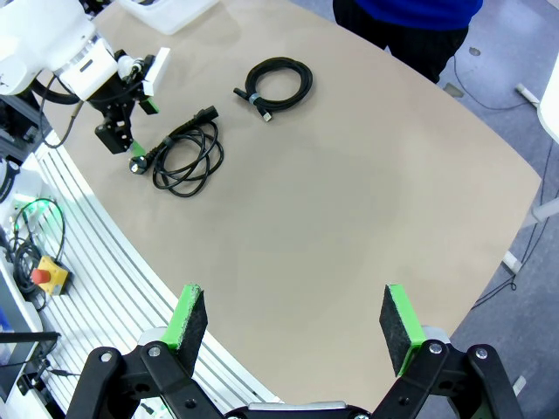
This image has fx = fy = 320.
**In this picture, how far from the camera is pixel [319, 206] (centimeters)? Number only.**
50

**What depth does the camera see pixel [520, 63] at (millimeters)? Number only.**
1448

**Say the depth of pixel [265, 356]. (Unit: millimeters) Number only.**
453

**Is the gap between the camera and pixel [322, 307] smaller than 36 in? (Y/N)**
Y.

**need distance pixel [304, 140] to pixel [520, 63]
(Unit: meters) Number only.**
1.94

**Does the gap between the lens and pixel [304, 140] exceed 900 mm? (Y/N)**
N.

